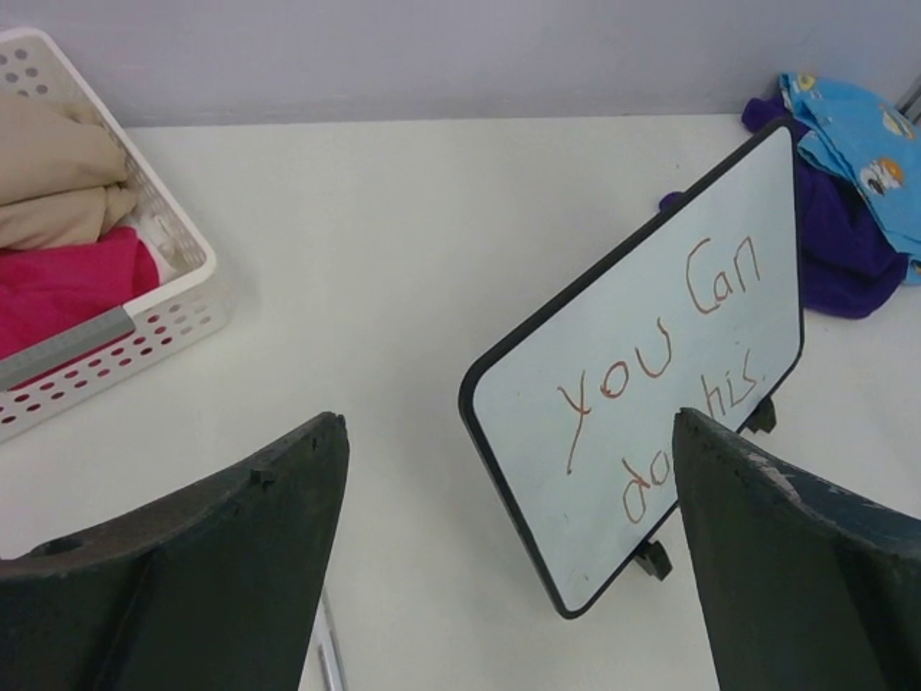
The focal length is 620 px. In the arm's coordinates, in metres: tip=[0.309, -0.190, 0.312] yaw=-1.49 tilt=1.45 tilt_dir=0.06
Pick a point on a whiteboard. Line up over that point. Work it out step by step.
Whiteboard: at (669, 334)
Where the gripper would land: (439, 624)
Offset right in the picture ≈ 0.121 m
Offset up in the picture ≈ 0.143 m
Picture right, in the arm's axes = (cos(yaw), sin(yaw)) = (cos(-1.49), sin(-1.49)) = (0.081, -0.997)
Picture up, in the arm's axes = (-sin(yaw), cos(yaw)) = (0.997, 0.081)
Move = offset right × picture right + offset up × picture up = 0.121 × (0.081, -0.997) + 0.143 × (0.997, 0.081) = (0.152, -0.109) m
New position = tip + move = (0.309, -0.190) + (0.152, -0.109) = (0.461, -0.299) m
Distance to move = √(0.152² + (-0.109)²) = 0.187 m
Lined up before the move (within 0.02 m)? 0.187 ≥ 0.02, so no
